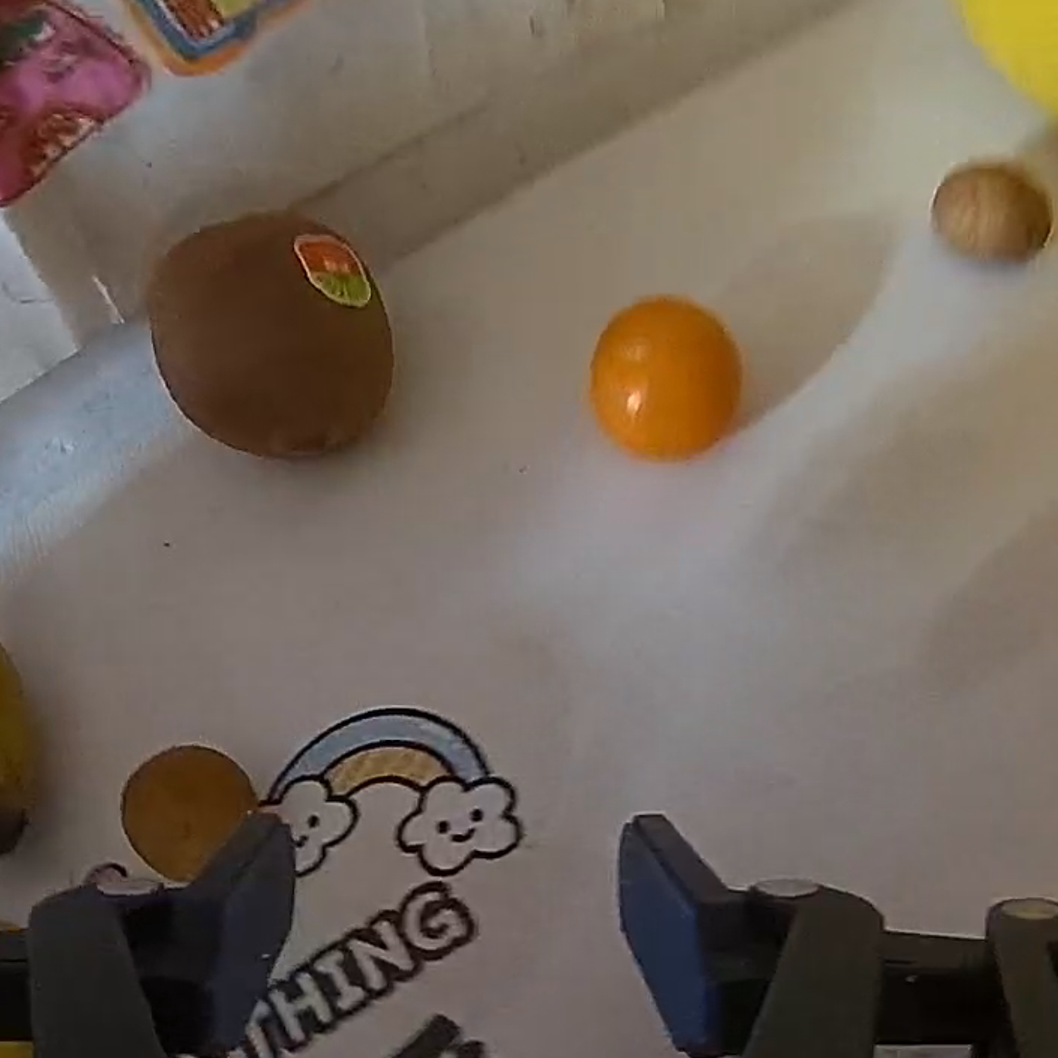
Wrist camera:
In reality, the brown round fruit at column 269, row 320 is six centimetres wide.
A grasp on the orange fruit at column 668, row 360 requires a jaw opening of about three centimetres.
